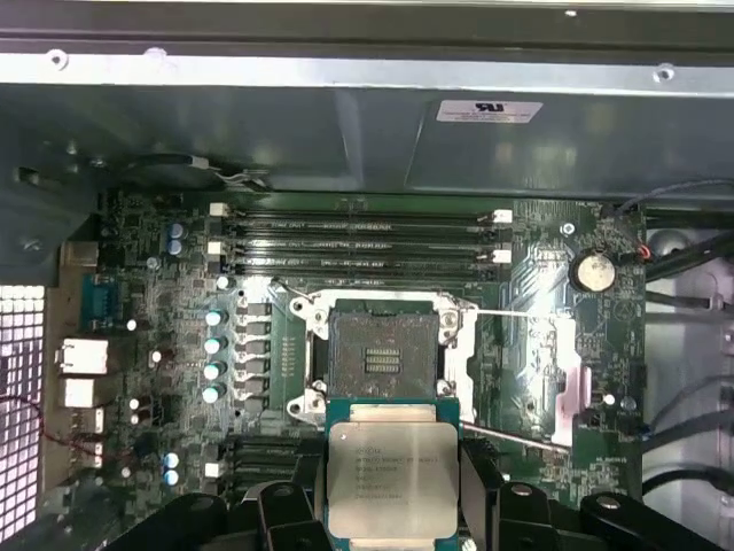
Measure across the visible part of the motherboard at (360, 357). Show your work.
Physical size ≈ 28.5 cm
Edges: (109, 357), (642, 357)
Size in the image = 642 - 109 = 533 px
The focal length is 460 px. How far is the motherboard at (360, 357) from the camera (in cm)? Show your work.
Distance from the camera = focal length * physical size / size in the image = 460 * 28.5 / 533 = 24.6 cm
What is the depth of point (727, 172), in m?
0.19
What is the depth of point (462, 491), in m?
0.14
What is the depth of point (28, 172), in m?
0.17
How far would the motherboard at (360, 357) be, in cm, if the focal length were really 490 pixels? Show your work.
Distance from the camera = focal length * physical size / size in the image = 490 * 28.5 / 533 = 26.2 cm
